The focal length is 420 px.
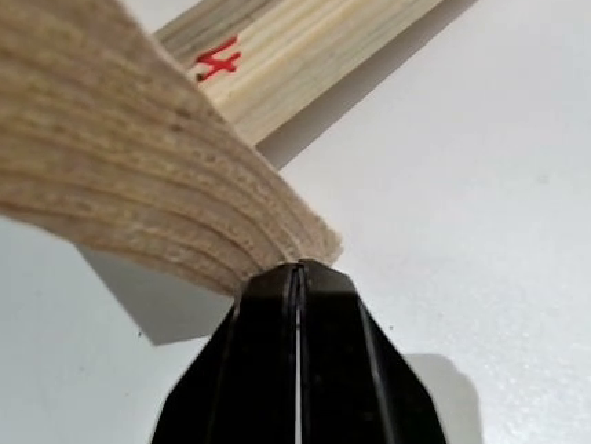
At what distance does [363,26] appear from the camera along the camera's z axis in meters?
0.111

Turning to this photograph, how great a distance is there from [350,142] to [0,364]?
124 mm

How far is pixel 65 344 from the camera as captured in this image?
12.1 centimetres

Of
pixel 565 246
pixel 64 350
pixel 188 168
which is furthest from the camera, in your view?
pixel 64 350

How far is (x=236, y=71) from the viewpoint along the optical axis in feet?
0.338

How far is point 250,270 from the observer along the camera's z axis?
89 millimetres

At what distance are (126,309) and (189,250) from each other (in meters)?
0.057

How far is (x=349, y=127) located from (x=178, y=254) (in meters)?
0.074

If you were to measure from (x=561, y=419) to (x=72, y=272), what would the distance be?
0.447 ft

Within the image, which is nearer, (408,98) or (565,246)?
(565,246)

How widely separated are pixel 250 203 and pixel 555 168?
0.079 metres

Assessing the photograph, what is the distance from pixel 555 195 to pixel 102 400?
0.417 ft

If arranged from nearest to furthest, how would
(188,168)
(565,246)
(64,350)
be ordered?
1. (188,168)
2. (565,246)
3. (64,350)

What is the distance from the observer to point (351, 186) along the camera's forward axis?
0.392 feet

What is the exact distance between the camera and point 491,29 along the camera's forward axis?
0.426 ft

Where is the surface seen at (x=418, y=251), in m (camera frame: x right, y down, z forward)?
(0.031, 0.008, 0.106)

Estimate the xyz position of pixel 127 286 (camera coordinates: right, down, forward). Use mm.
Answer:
(-50, 19, 124)

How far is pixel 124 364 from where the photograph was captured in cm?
11.2

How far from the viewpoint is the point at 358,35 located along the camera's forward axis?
111 millimetres

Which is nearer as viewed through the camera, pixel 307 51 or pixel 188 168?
pixel 188 168

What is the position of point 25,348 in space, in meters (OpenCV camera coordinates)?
(-0.081, 0.038, 0.124)

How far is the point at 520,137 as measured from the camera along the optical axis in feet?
0.367

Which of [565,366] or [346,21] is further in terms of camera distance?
[346,21]
